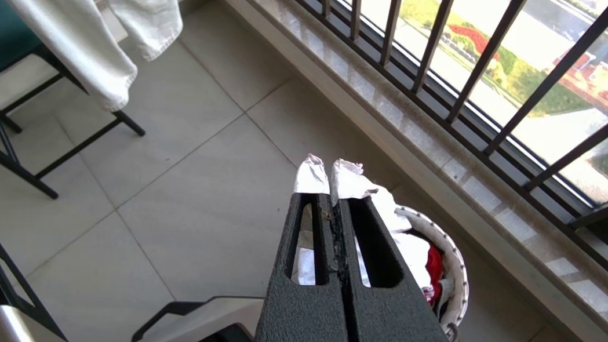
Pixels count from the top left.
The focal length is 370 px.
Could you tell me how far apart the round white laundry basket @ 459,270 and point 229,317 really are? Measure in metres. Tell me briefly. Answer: 0.555 m
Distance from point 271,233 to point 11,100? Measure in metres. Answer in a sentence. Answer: That's roughly 0.961 m.
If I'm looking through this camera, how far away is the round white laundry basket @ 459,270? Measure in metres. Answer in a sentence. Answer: The depth is 0.825 m.
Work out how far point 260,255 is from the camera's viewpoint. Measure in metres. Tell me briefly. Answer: Approximately 1.118 m.
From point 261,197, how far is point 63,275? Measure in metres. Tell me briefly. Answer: Estimated: 0.676 m.
